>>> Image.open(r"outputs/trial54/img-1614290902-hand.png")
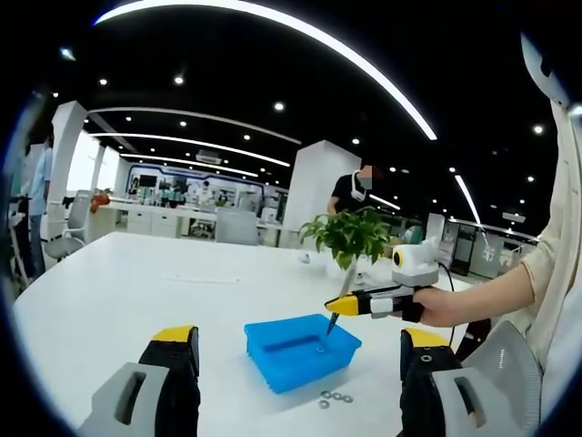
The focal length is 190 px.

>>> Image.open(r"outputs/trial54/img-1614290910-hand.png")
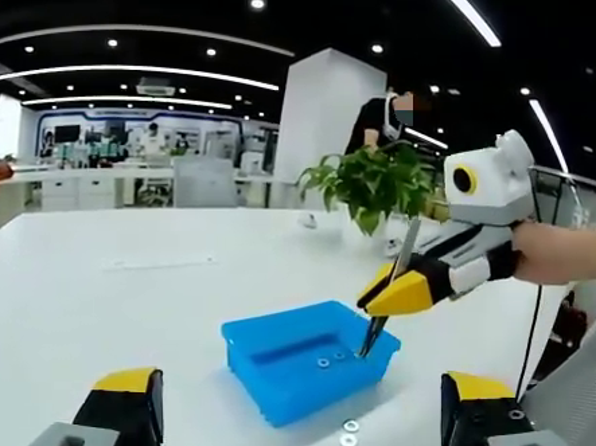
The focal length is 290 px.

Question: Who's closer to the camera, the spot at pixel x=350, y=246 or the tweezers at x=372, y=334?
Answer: the tweezers at x=372, y=334

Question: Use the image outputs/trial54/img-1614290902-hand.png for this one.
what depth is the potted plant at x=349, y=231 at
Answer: approximately 0.732 metres

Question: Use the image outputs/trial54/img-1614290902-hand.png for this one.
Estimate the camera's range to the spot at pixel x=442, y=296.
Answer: approximately 0.219 metres

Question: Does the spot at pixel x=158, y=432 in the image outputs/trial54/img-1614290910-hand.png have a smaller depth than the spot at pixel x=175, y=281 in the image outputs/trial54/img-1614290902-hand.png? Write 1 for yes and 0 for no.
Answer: 1

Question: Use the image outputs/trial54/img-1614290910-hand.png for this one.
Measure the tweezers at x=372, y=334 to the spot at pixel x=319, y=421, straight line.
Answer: approximately 0.106 metres

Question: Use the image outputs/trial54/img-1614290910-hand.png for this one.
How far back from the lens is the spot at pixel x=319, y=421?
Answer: approximately 0.223 metres

